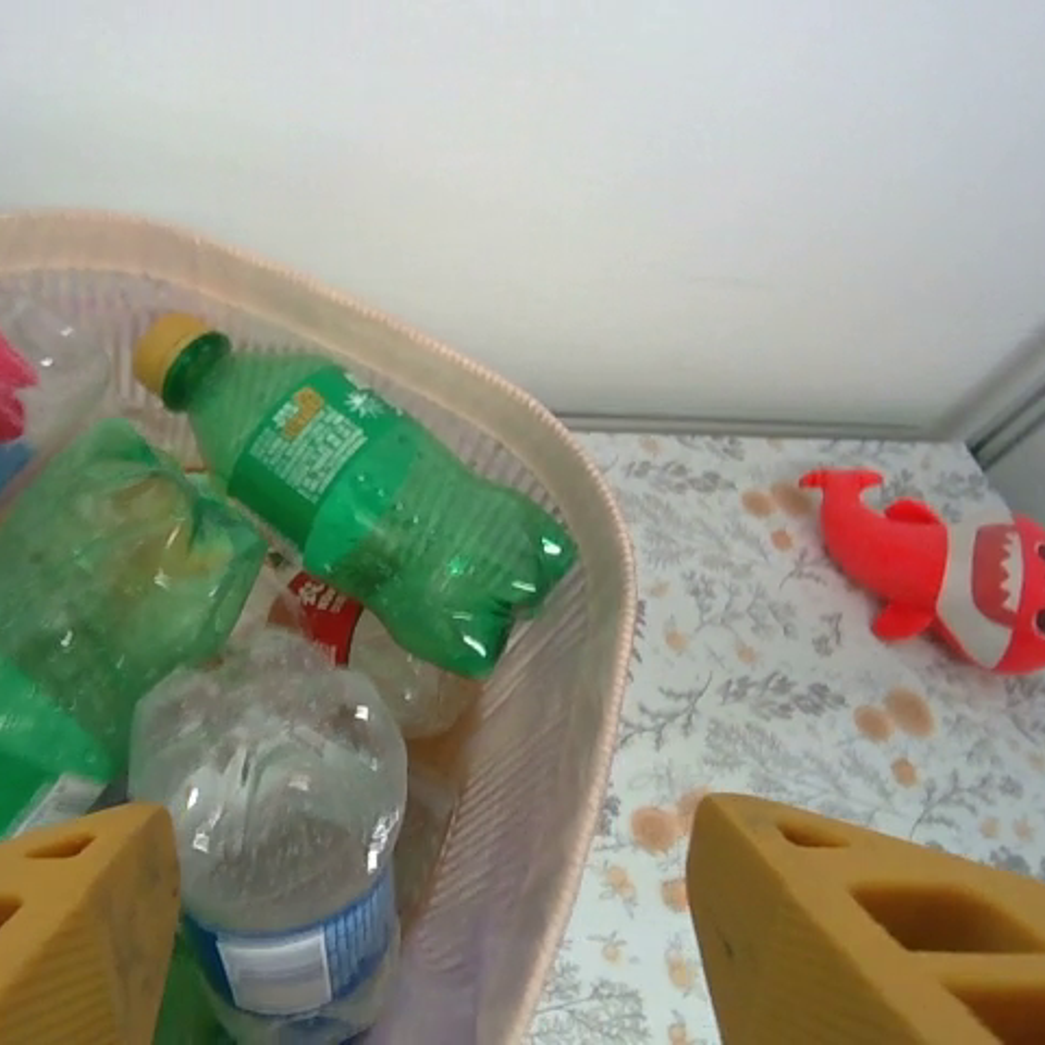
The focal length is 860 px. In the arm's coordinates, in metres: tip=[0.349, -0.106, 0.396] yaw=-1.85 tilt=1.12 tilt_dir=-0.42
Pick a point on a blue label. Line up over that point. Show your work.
Blue label: pixel (299, 963)
Going straight down, the gripper lands at: (274, 1030)
Gap right in the picture ≈ 0.002 m
Gap up in the picture ≈ 0.011 m
Picture right, in the arm's axes = (cos(yaw), sin(yaw)) = (cos(-1.85), sin(-1.85)) = (-0.276, -0.961)
Picture up, in the arm's axes = (-sin(yaw), cos(yaw)) = (0.961, -0.276)
Move = gap right × picture right + gap up × picture up = 0.002 × (-0.276, -0.961) + 0.011 × (0.961, -0.276) = (0.010, -0.005) m
Target = tip + move = (0.349, -0.106) + (0.010, -0.005) = (0.359, -0.111) m
Distance to move = √(0.010² + (-0.005)²) = 0.011 m
Already lined up (within 0.02 m)? 0.011 < 0.02, so yes
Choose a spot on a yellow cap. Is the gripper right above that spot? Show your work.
Yellow cap: pixel (170, 351)
Going straight down, the gripper lands at: (274, 1030)
Gap right in the picture ≈ -0.058 m
Gap up in the picture ≈ 0.195 m
Picture right, in the arm's axes = (cos(yaw), sin(yaw)) = (cos(-1.85), sin(-1.85)) = (-0.276, -0.961)
Picture up, in the arm's axes = (-sin(yaw), cos(yaw)) = (0.961, -0.276)
Move = gap right × picture right + gap up × picture up = -0.058 × (-0.276, -0.961) + 0.195 × (0.961, -0.276) = (0.203, 0.002) m
Target = tip + move = (0.349, -0.106) + (0.203, 0.002) = (0.552, -0.104) m
Distance to move = √(0.203² + 0.002²) = 0.203 m
Lined up (within 0.02 m)? 0.203 ≥ 0.02, so no
